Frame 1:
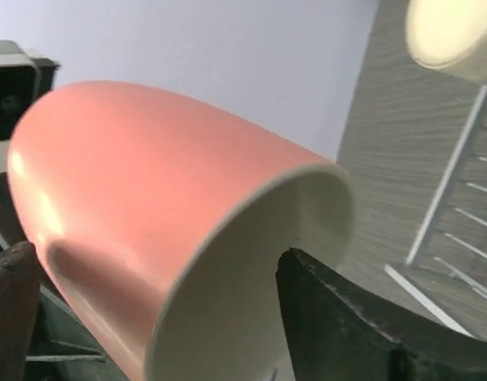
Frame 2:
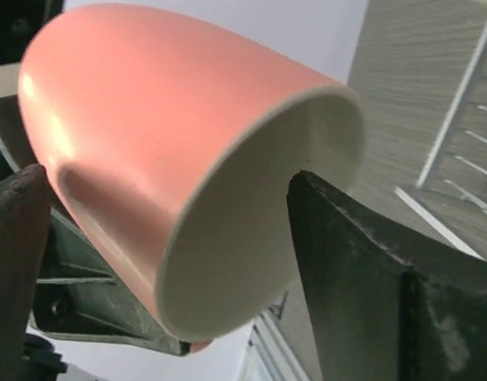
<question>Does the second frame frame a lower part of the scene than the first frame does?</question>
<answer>yes</answer>
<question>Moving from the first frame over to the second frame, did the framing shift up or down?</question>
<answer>down</answer>
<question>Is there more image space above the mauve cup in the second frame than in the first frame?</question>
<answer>no</answer>
